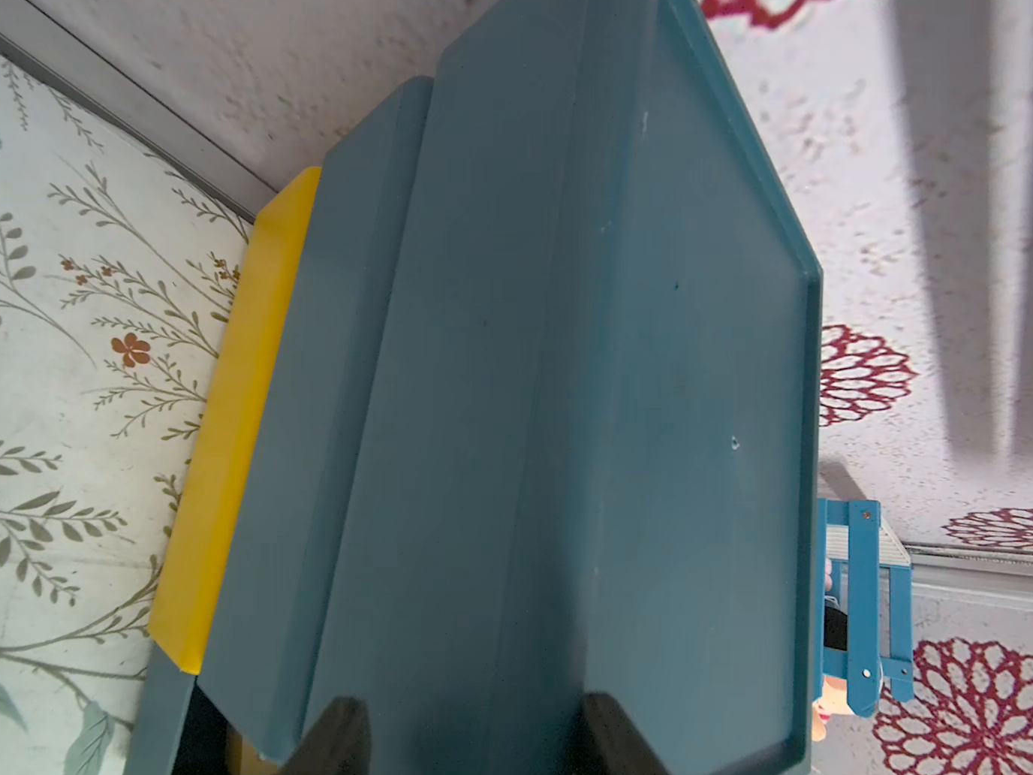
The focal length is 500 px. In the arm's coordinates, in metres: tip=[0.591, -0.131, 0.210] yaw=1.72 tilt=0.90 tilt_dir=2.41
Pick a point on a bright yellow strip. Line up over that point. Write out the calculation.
Bright yellow strip: pixel (233, 426)
Where the gripper would land: (483, 721)
Offset right in the image ≈ 0.001 m
Offset up in the image ≈ 0.061 m
Image right, in the arm's axes = (cos(yaw), sin(yaw)) = (cos(1.72), sin(1.72)) = (-0.149, 0.989)
Image up, in the arm's axes = (-sin(yaw), cos(yaw)) = (-0.989, -0.149)
Move = offset right × image right + offset up × image up = 0.001 × (-0.149, 0.989) + 0.061 × (-0.989, -0.149) = (-0.060, -0.008) m
New position = tip + move = (0.591, -0.131) + (-0.060, -0.008) = (0.531, -0.139) m
Length of the move = √((-0.060)² + (-0.008)²) = 0.061 m
Lined up already (within 0.02 m)? 0.061 ≥ 0.02, so no
